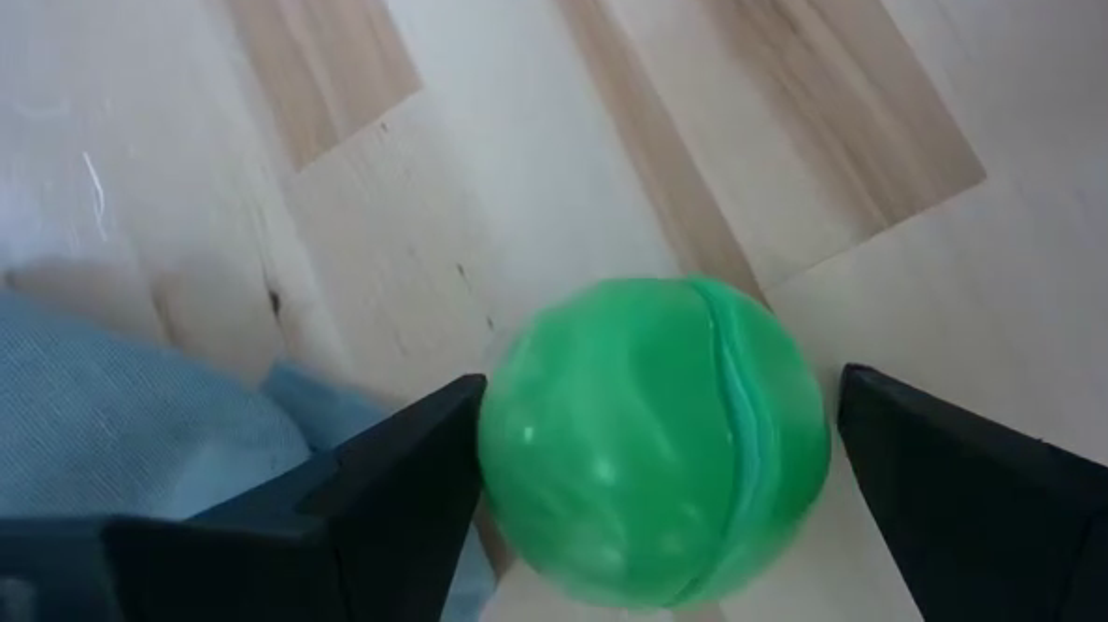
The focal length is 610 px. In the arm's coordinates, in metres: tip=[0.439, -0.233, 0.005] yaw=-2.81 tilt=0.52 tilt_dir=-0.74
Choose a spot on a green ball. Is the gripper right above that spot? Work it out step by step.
Green ball: at (654, 436)
Where the gripper would land: (659, 397)
Error right in the picture: about 0.005 m
Error up in the picture: about -0.003 m
Picture right, in the arm's axes = (cos(yaw), sin(yaw)) = (cos(-2.81), sin(-2.81)) = (-0.946, -0.326)
Picture up, in the arm's axes = (-sin(yaw), cos(yaw)) = (0.326, -0.946)
Move = error right * picture right + error up * picture up = 0.005 * (-0.946, -0.326) + (-0.003) * (0.326, -0.946) = (-0.006, 0.001) m
Goal = tip + move = (0.439, -0.233) + (-0.006, 0.001) = (0.433, -0.232) m
Length of the move = sqrt((-0.006)^2 + 0.001^2) = 0.006 m
Lined up (within 0.02 m)? 0.006 < 0.02, so yes
